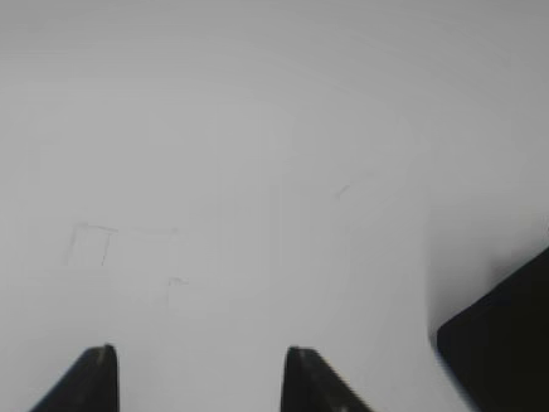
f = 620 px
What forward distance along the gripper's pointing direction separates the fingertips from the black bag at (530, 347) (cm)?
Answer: 18.5 cm
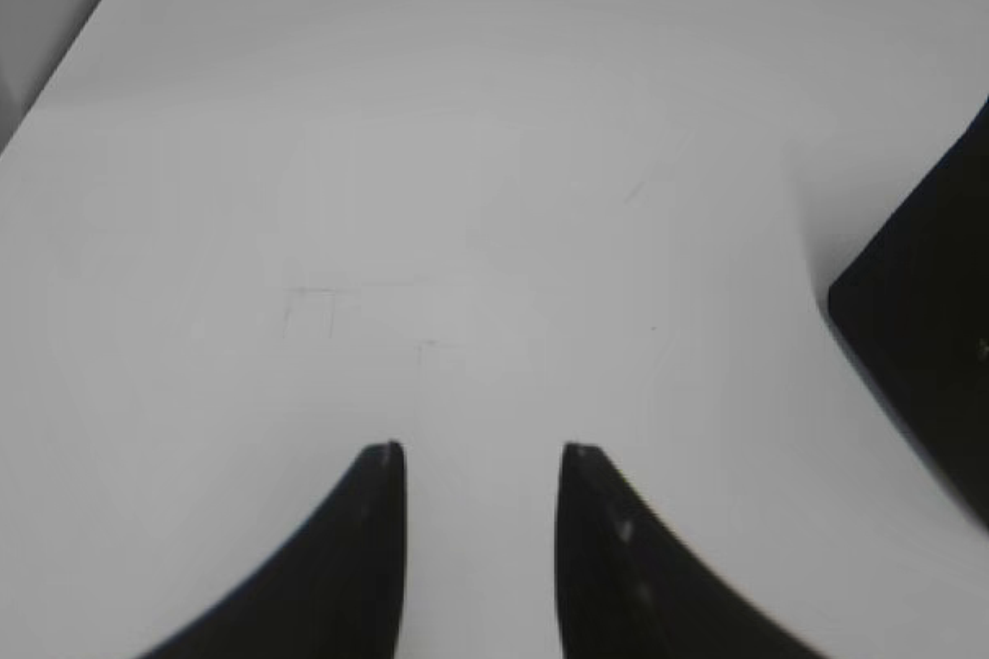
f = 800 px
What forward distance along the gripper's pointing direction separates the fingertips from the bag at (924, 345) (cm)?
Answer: 20.6 cm
